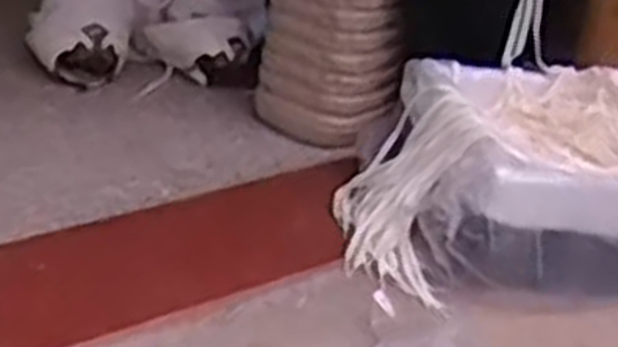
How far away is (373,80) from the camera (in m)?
1.51

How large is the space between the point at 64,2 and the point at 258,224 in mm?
512

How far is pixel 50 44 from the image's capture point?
1.64 metres

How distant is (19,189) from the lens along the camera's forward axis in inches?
54.10

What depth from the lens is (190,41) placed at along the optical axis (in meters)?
1.68

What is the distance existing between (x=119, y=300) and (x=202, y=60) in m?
0.56

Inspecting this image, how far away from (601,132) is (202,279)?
0.52 metres

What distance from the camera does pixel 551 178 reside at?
131.6 centimetres

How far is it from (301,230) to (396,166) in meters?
0.14

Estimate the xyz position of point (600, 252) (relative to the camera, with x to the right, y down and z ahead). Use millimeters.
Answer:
(330, 89, 1344)

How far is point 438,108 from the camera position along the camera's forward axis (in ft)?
4.55

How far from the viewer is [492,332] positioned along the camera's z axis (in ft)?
4.11

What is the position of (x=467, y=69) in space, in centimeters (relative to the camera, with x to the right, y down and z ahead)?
(19.5, -12.9, 144.5)

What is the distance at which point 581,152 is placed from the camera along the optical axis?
142.5 cm

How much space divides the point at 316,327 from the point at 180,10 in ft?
2.29

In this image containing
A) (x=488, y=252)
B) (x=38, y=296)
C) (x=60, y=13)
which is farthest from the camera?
(x=60, y=13)

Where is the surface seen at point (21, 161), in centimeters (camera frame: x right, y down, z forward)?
(-35.8, -1.4, 142.5)

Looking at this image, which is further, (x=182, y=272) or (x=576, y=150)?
(x=576, y=150)

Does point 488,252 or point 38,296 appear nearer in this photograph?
point 38,296

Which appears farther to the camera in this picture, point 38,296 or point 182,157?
point 182,157

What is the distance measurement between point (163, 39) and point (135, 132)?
0.20 meters

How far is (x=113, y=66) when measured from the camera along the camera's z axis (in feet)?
5.39

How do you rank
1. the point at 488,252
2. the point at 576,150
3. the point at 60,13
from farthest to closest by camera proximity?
the point at 60,13
the point at 576,150
the point at 488,252
